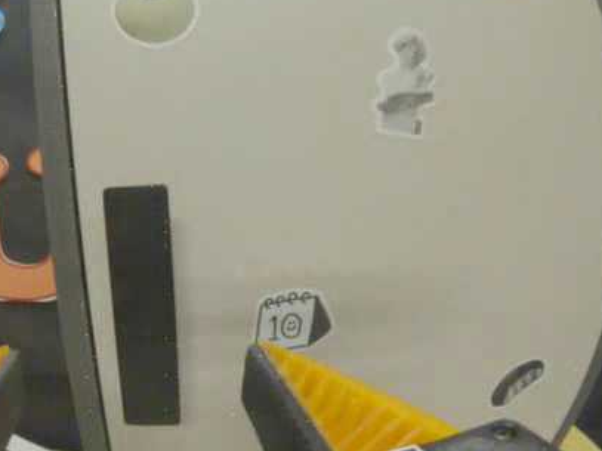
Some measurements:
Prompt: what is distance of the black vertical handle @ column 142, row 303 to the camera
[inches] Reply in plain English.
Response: 9.7 inches from the camera.

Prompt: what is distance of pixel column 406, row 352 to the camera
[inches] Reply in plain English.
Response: 10.9 inches from the camera.

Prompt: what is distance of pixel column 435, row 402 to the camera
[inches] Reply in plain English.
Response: 11.4 inches from the camera.

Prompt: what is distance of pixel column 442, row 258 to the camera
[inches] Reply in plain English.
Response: 10.5 inches from the camera.

